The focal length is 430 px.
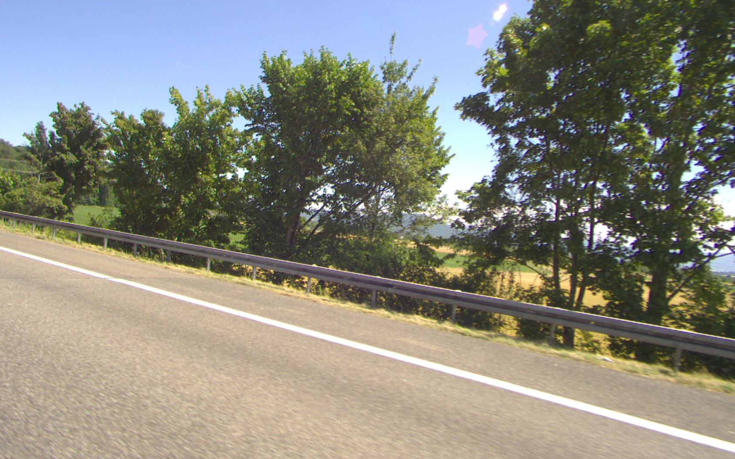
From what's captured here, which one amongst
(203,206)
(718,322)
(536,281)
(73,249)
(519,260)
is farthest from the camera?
(203,206)

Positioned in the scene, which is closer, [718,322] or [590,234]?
[718,322]

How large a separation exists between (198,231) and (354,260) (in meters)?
8.97

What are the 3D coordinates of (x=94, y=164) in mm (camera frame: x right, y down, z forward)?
(-19237, -4393, 29409)

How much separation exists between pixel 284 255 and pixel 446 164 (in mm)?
7100

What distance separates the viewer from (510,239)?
12.0m

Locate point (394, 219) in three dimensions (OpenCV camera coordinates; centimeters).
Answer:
(86, -29, 1413)

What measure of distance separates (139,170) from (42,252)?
8.40 meters

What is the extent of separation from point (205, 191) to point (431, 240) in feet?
37.4

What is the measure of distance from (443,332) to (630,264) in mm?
6455

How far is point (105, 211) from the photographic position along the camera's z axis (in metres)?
22.0

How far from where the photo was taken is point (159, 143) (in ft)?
68.8

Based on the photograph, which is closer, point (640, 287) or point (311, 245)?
point (640, 287)

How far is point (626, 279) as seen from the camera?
36.3 feet

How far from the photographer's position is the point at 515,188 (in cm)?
1256

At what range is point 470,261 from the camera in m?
13.9

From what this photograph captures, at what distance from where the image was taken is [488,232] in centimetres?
1397

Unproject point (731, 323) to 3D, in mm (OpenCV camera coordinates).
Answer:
(8054, 2020, 9753)

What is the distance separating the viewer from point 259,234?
16.2 meters

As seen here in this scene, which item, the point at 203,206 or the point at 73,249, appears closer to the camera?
the point at 73,249

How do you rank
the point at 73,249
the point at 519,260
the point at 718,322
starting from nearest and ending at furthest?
1. the point at 718,322
2. the point at 519,260
3. the point at 73,249

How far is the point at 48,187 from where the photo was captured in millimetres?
27282

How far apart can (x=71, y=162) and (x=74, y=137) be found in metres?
2.53
